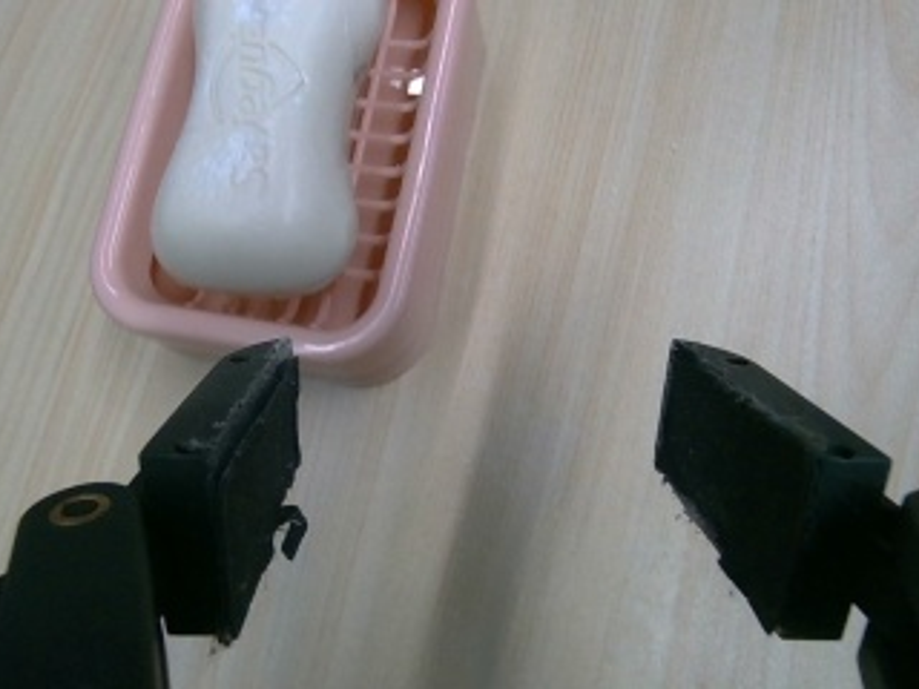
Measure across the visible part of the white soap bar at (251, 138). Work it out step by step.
Physical span ≈ 3.8 cm
Endpoints: (181, 129), (346, 151)
Apparent span = √((346 − 181)² + (151 − 129)²) = 166 px
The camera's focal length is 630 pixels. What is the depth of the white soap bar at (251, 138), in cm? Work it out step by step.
Depth = focal length × physical span ÷ apparent span = 630 × 3.8 ÷ 166 = 14.4 cm
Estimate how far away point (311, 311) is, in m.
0.16
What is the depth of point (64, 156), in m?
0.20
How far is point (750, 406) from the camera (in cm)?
7.8
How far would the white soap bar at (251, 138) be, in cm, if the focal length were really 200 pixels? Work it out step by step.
Depth = focal length × physical span ÷ apparent span = 200 × 3.8 ÷ 166 = 4.6 cm
